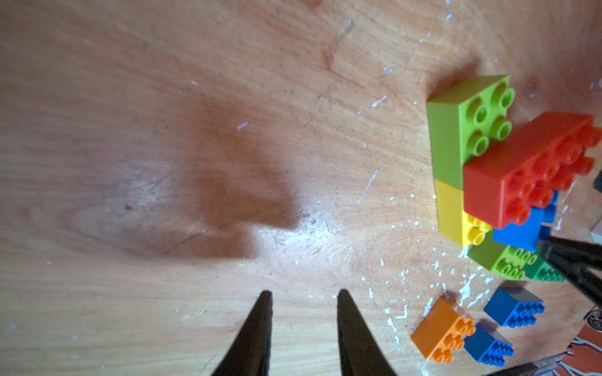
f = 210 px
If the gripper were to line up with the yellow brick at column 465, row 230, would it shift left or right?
Right.
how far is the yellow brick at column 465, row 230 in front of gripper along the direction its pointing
Approximately 4.7 cm.
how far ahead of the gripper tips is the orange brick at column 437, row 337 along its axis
Approximately 4.4 cm.
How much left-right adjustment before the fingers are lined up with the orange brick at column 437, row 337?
Right by 11.7 cm.
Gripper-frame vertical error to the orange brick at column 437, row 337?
Down by 10.8 cm.
